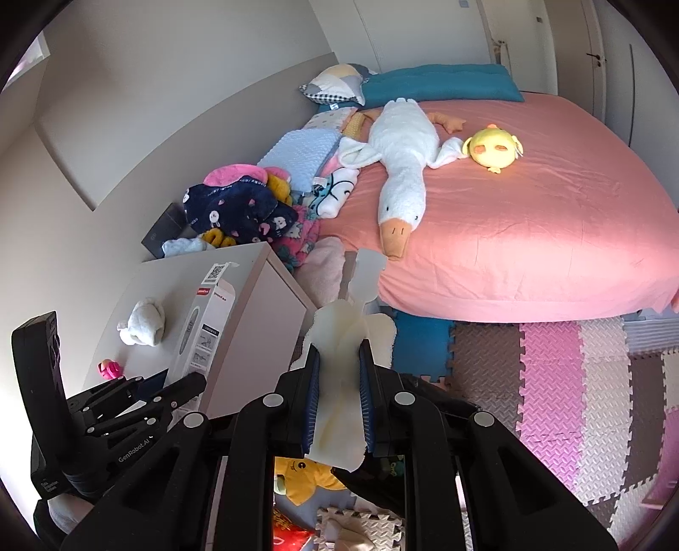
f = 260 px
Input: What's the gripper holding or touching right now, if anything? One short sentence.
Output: It has a soft, cream-white item between its jaws.
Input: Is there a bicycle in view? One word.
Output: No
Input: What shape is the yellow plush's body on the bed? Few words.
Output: Round, like a ball
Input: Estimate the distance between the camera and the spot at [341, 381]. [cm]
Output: around 11.1 centimeters
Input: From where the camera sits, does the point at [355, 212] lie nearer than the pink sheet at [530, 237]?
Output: no
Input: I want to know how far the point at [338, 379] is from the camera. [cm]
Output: around 11.1 centimeters
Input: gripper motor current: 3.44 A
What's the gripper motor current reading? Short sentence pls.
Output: The gripper motor current is 3.44 A.
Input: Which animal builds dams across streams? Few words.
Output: The beaver
